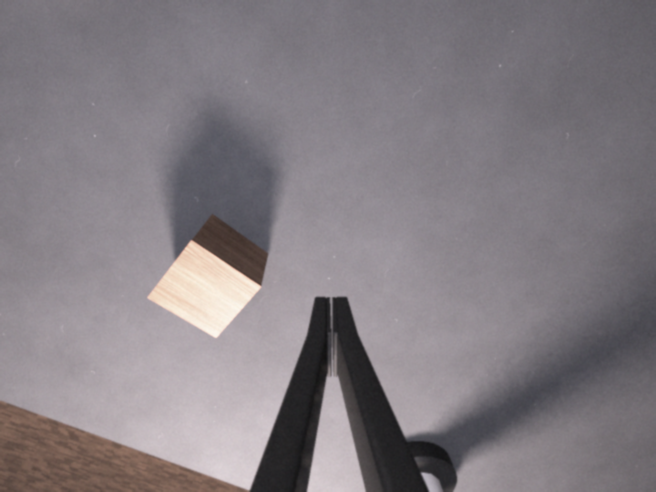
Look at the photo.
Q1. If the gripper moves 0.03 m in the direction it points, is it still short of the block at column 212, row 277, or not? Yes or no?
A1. yes

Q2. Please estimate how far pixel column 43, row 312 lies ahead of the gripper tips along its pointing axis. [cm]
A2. ~11.9 cm

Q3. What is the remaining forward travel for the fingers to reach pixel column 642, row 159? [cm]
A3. ~14.2 cm

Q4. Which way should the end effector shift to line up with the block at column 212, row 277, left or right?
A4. left

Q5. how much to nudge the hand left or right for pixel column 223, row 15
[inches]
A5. 2.3 in left

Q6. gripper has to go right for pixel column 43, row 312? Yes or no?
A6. no

